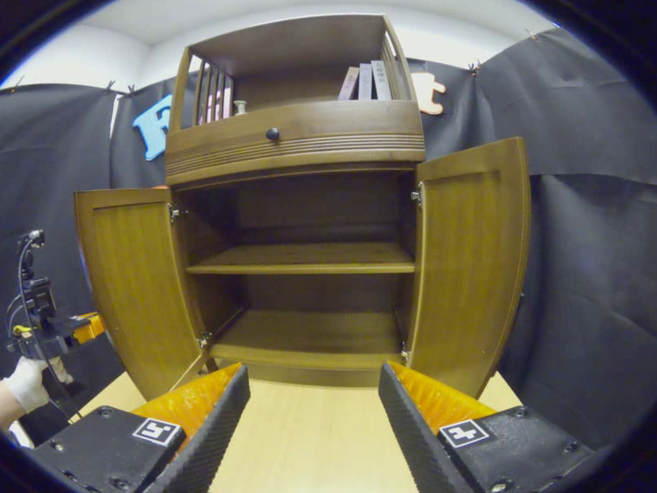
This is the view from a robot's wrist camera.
Estimate depth: the spot at 362,257. Use inches. Digits only. 23.8
What's the distance to the spot at 402,412 from the camera position (inches)? Digits only. 3.6
How far does the camera sit from the spot at 406,219 (inches)? Digits only. 25.3
What distance separates the spot at 311,227 from the spot at 362,257 (inches)? Digits only. 12.8
What's the straight distance from the spot at 371,109 over to the spot at 402,412 (inches)? Digits only. 20.5
I'd like the distance from the camera to the spot at 380,95. Use inches. Digits only. 24.5
Going by depth from the camera, is the spot at 311,227 the nearer one relative to the spot at 183,132? no
Camera-to-spot at 371,109 range (inches)? Digits only. 17.1
